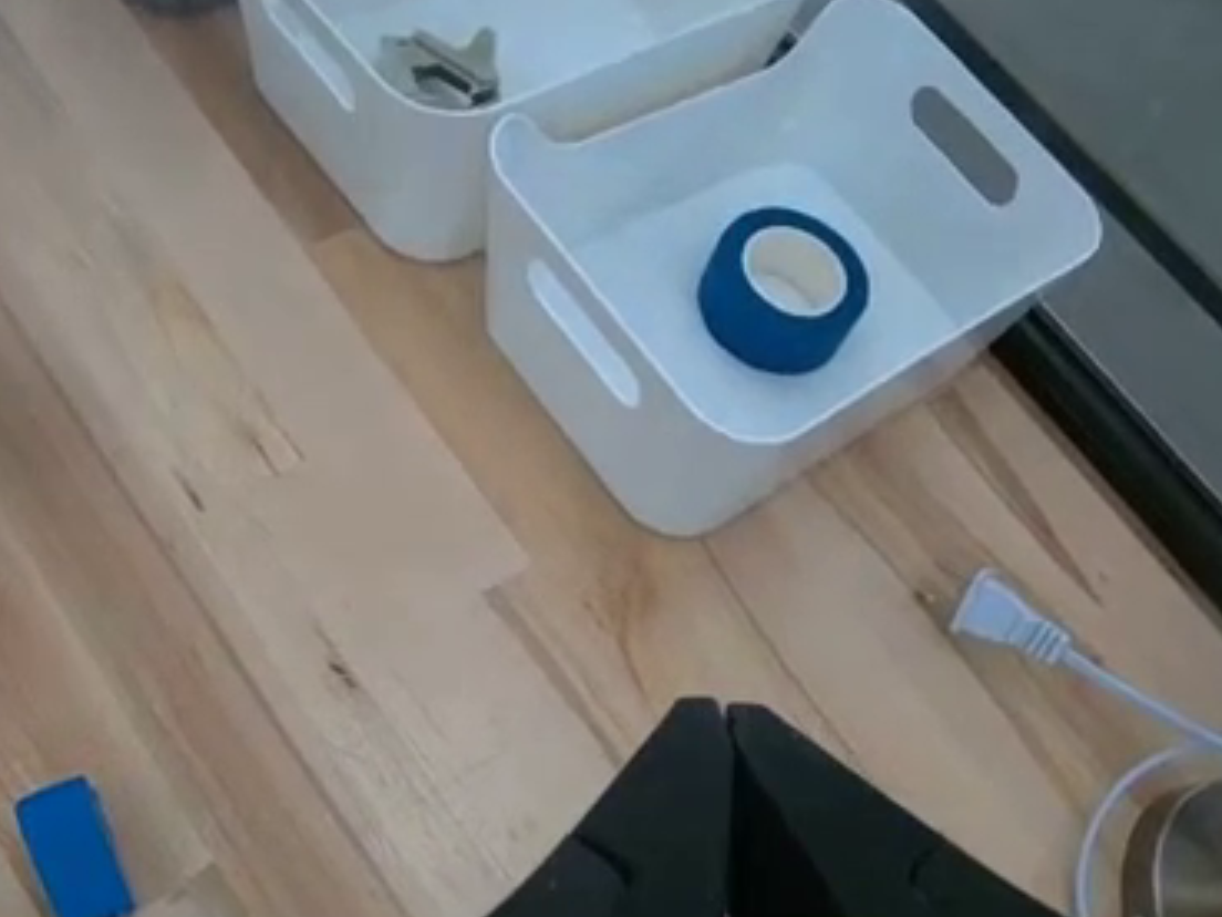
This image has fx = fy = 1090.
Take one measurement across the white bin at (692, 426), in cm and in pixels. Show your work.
True size ≈ 20.6 cm
Edges: (526, 380), (977, 86)
Size in the image = √((977 − 526)² + (380 − 86)²) = 538 px
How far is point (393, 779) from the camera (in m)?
0.32
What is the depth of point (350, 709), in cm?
32.9
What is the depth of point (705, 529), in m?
0.38
